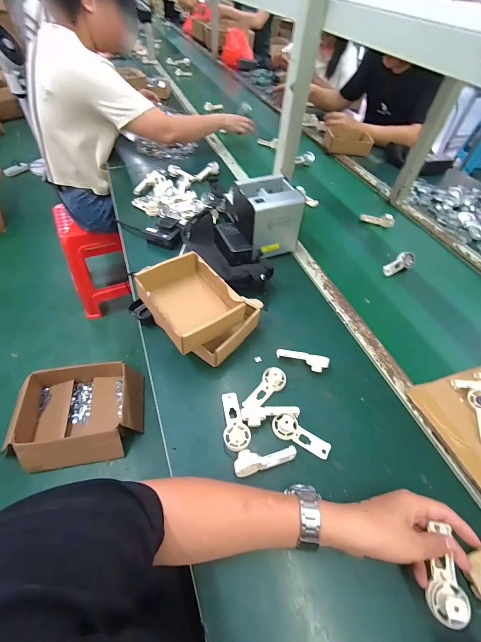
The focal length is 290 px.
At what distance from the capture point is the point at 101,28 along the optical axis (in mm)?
892

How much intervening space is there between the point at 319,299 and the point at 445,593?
48.6 centimetres

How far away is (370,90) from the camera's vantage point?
131.2 centimetres

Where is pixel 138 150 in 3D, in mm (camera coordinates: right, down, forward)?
(-388, -643, 1098)

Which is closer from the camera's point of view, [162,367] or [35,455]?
[162,367]

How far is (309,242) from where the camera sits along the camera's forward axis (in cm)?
81.8

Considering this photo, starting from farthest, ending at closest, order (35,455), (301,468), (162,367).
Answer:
(35,455) > (162,367) > (301,468)

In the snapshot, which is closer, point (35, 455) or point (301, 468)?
point (301, 468)

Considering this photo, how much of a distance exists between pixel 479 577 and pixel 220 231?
722 millimetres

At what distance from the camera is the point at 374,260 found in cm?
77.1

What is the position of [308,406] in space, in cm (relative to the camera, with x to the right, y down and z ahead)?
(11.6, 14.6, 49.5)

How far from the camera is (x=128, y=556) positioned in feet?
0.83

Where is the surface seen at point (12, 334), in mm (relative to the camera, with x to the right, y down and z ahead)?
(-1145, 70, 1458)

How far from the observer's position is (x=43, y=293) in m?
1.70

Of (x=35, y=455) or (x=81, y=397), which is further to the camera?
(x=81, y=397)

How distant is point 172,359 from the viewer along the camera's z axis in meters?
0.55

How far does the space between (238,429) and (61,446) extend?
911 mm

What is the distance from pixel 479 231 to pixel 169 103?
1.39 metres

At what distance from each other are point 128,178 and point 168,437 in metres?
0.80

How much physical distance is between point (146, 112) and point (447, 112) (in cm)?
85.6

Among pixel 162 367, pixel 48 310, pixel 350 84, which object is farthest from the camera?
pixel 48 310

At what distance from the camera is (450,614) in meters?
0.31

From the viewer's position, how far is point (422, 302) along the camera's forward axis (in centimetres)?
68.1
